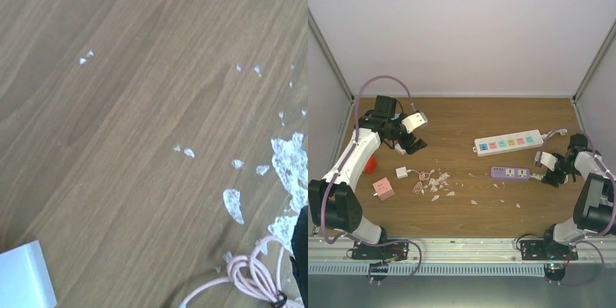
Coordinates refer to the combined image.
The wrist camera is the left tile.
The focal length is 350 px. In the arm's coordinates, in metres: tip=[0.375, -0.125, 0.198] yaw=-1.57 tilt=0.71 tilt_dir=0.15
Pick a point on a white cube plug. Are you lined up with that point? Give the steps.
White cube plug: pixel (14, 279)
Going straight down, the gripper lands at: (159, 209)
Gap right in the picture: about -0.106 m
Gap up in the picture: about -0.048 m
Picture right, in the arm's axes = (cos(yaw), sin(yaw)) = (cos(-1.57), sin(-1.57)) = (0.001, -1.000)
Picture up, in the arm's axes = (-sin(yaw), cos(yaw)) = (1.000, 0.001)
Move = gap right * picture right + gap up * picture up = -0.106 * (0.001, -1.000) + (-0.048) * (1.000, 0.001) = (-0.048, 0.106) m
Target = tip + move = (0.375, -0.125) + (-0.048, 0.106) = (0.327, -0.019) m
Distance to move = sqrt((-0.048)^2 + 0.106^2) = 0.116 m
Lined up (within 0.02 m)? 0.116 >= 0.02, so no
